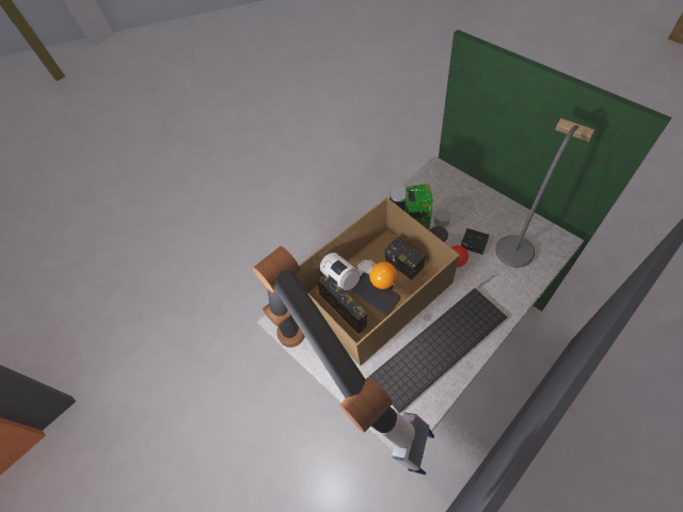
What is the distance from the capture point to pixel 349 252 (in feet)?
4.902

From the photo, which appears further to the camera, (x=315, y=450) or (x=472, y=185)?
(x=315, y=450)

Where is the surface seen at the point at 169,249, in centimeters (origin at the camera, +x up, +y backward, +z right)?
(3.6, -238.8, -90.5)

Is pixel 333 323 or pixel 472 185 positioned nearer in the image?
pixel 333 323

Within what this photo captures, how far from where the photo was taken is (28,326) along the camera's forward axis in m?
2.220

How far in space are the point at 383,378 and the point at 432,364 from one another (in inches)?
5.76

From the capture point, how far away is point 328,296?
55.25 inches

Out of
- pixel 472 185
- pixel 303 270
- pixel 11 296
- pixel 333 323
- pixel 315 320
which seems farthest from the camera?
pixel 11 296

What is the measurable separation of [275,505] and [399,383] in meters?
0.832

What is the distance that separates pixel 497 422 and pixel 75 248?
2264 mm

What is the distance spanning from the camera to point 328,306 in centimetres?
144.3

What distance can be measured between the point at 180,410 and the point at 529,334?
153.1 cm

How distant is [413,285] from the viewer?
1454 millimetres

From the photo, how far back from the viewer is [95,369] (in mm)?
2069

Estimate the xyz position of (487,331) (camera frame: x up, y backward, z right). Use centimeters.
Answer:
(-22.2, -134.0, 42.9)

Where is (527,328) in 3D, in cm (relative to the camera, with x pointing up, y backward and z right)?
(-31.4, -198.3, 81.2)

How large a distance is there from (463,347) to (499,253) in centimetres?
34.9

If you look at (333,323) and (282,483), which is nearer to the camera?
(333,323)

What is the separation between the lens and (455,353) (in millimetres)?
1311

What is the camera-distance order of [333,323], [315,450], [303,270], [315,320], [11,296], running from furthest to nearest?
[11,296]
[315,450]
[303,270]
[333,323]
[315,320]

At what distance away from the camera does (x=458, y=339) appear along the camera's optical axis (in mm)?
1332

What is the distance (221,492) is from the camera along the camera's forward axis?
5.754ft

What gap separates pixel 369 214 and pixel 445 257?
268 mm
